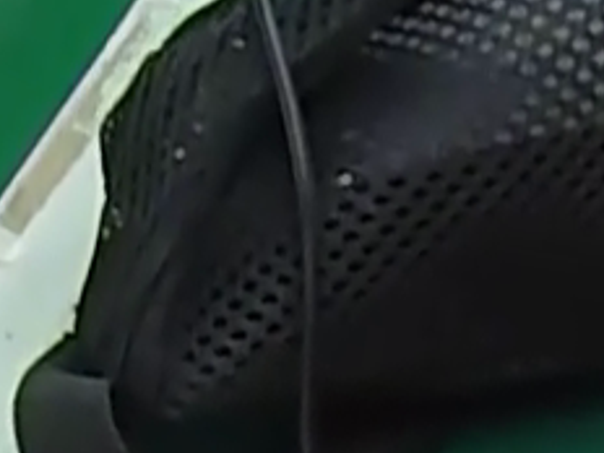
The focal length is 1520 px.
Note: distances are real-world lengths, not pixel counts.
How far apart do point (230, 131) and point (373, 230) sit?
0.03m

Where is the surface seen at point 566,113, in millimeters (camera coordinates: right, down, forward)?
(44, -19, 264)

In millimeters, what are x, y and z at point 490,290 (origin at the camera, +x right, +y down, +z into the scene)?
(33, 11, 271)

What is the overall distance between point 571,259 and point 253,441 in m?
0.07

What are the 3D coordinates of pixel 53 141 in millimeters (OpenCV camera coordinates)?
(-63, -22, 383)

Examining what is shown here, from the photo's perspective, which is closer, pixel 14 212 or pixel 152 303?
pixel 152 303

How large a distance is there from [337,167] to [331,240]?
1.3cm

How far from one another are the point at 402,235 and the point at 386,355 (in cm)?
2.2

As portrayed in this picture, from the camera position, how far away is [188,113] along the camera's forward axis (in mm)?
268

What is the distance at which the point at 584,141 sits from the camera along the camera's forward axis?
0.870 feet

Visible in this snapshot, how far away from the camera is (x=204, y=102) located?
267 millimetres

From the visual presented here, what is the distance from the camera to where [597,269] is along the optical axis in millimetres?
276

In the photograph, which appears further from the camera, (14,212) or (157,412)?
(14,212)

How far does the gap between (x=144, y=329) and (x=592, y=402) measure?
0.09 m

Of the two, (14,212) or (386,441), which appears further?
(14,212)

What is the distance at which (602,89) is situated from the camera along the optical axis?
0.872ft

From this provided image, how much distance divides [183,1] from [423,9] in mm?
177

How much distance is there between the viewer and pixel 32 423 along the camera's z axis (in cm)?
25.9

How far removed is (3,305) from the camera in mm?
328

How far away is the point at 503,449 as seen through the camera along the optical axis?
0.28 meters

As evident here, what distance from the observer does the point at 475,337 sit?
27.4cm
